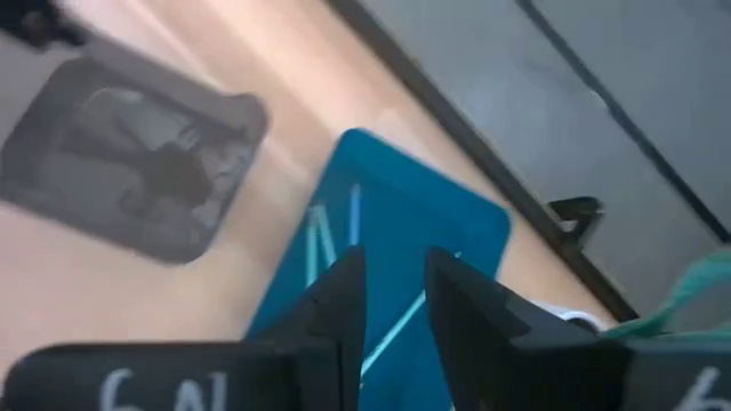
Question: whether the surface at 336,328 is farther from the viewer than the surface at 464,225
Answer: No.

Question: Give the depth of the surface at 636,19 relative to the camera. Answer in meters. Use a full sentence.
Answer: The image puts the surface at 636,19 at a depth of 1.866 metres.

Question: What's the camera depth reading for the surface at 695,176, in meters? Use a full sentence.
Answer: The surface at 695,176 is at a depth of 1.839 metres.

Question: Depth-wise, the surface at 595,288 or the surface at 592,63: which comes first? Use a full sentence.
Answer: Of the surface at 595,288 and the surface at 592,63, the camera is closer to the surface at 595,288.

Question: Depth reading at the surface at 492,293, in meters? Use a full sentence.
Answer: The surface at 492,293 lies at roughly 0.073 metres from the camera.

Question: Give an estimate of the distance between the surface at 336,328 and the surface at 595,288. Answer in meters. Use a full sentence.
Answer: The surface at 595,288 lies at a distance from the surface at 336,328 of about 0.478 metres.

